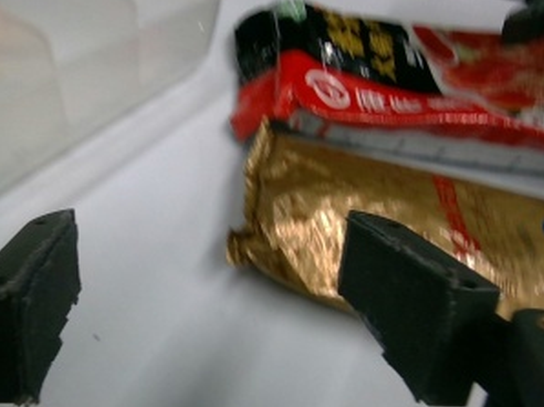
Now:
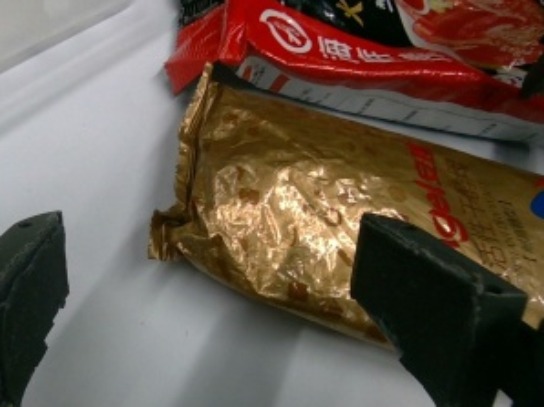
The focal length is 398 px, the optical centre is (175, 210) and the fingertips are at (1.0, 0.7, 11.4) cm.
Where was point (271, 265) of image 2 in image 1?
[318, 268]
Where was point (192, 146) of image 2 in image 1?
[255, 181]
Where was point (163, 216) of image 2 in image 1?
[234, 232]
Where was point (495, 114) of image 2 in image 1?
[518, 148]
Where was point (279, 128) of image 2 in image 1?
[323, 166]
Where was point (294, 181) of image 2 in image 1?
[335, 206]
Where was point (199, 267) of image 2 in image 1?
[264, 270]
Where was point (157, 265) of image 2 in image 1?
[232, 269]
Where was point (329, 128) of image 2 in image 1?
[364, 166]
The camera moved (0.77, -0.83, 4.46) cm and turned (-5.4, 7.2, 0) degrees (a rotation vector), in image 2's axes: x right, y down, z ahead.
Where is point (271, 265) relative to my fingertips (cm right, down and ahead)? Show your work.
In image 1: (318, 268)
Lens distortion: small
Without the rotation = (318, 268) rotated by (5.4, -7.2, 0) degrees = (263, 229)
Shift in y = 229 - 265 = -36 px
Pixels from centre = 229 - 210 = 19 px
Depth = (focal length * move down - pixels from centre * move ahead) / shift = (398 * (-0.83) - 19 * 4.46) / (-36) = (-330.34 - 84.74) / (-36) = -415.08 / (-36) = 11.5 cm
Right of the camera = (x - centre x) * depth / focal length = (271 - 175) * 11.5 / 398 = 2.8 cm
Down from the camera = (y - centre y) * depth / focal length = (265 - 210) * 11.5 / 398 = 1.6 cm
Offset = (right, down, depth) - fingertips = (2.8, 1.6, 11.5) - (1.0, 0.7, 11.4) = (1.8, 0.9, 0.1) cm
Between the fingers? yes
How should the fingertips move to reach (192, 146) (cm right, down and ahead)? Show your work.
In image 1: (255, 181)
Lens distortion: small
Without the rotation = (255, 181) rotated by (5.4, -7.2, 0) degrees = (205, 144)
Shift in x = 205 - 192 = 13 px
Pixels from centre = 205 - 175 = 30 px
Depth = (focal length * move right - pixels from centre * move ahead) / shift = (398 * 0.77 - 30 * 4.46) / 13 = (306.46 - 133.8) / 13 = 172.66 / 13 = 13.3 cm
Right of the camera = (x - centre x) * depth / focal length = (192 - 175) * 13.3 / 398 = 0.6 cm
Down from the camera = (y - centre y) * depth / focal length = (146 - 210) * 13.3 / 398 = -2.1 cm
Offset = (right, down, depth) - fingertips = (0.6, -2.1, 13.3) - (1.0, 0.7, 11.4) = (-0.4, -2.8, 1.9) cm
Between the fingers? no
